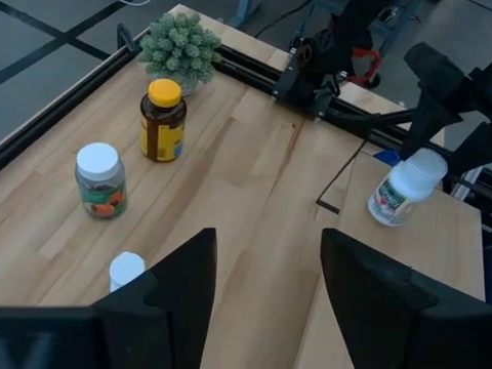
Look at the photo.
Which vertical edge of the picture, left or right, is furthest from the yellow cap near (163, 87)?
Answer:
Right.
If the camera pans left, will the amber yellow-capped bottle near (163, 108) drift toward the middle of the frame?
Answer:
Yes.
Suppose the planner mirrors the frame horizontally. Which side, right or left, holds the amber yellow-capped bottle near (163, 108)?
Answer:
Right.
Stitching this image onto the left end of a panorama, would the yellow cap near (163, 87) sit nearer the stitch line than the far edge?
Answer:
No.
